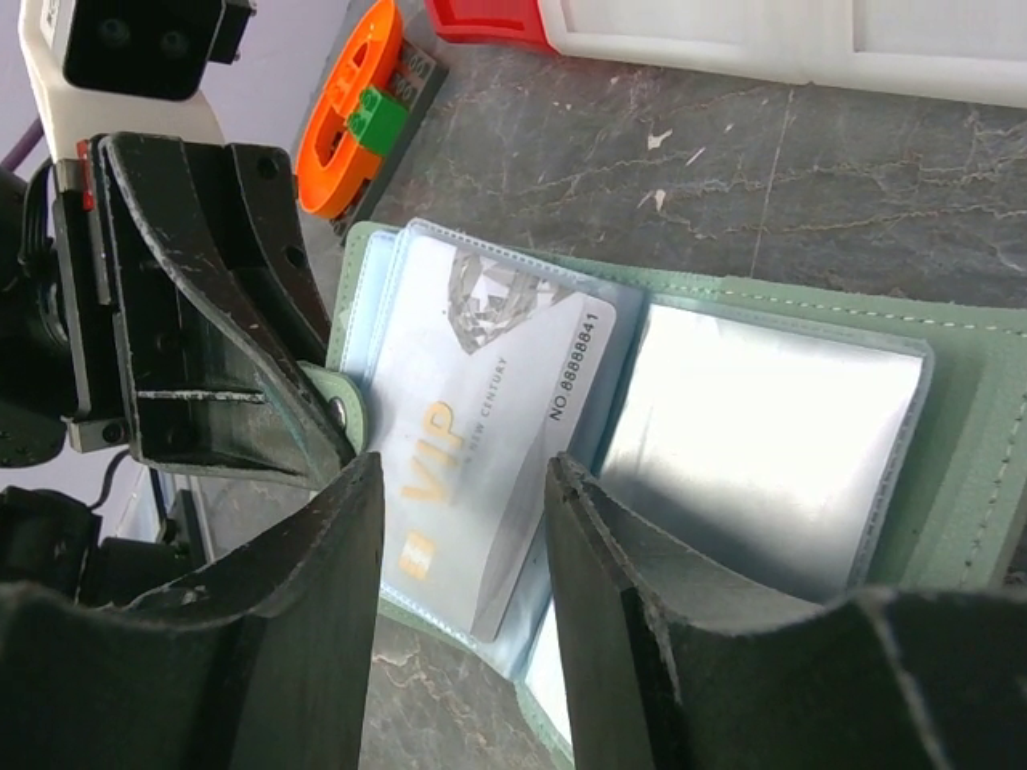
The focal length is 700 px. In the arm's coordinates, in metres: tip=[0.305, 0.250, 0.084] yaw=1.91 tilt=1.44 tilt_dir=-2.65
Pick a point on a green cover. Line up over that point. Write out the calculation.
Green cover: pixel (1006, 352)
Where the gripper would land: (489, 472)
Offset right in the image ≈ 0.090 m
Offset up in the image ≈ 0.001 m
Image right, in the arm's axes = (cos(yaw), sin(yaw)) = (cos(1.91), sin(1.91)) = (-0.333, 0.943)
Image up, in the arm's axes = (-sin(yaw), cos(yaw)) = (-0.943, -0.333)
Move = offset right × image right + offset up × image up = 0.090 × (-0.333, 0.943) + 0.001 × (-0.943, -0.333) = (-0.031, 0.085) m
New position = tip + move = (0.305, 0.250) + (-0.031, 0.085) = (0.274, 0.335) m
Distance to move = √((-0.031)² + 0.085²) = 0.090 m
Lined up before moving (within 0.02 m)? 0.090 ≥ 0.02, so no
